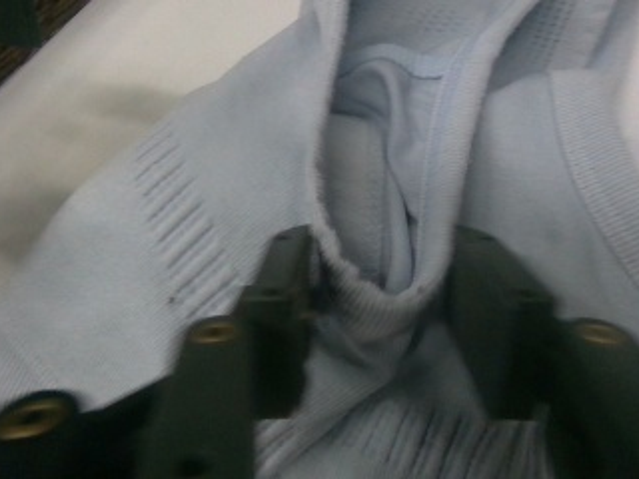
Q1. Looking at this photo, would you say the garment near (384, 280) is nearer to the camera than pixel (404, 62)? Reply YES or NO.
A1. YES

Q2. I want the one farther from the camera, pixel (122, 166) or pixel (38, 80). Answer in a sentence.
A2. Pixel (38, 80) is the farther one.

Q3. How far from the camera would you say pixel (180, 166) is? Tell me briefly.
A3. Looks like 11.4cm.

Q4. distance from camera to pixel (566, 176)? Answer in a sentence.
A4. It's 8.7cm away.

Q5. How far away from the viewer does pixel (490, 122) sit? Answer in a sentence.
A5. It's roughly 10.3cm from the lens.

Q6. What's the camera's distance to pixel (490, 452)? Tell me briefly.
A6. Depth: 8.7cm.

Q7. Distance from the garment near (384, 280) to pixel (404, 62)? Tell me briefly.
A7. Just about 6.7cm.

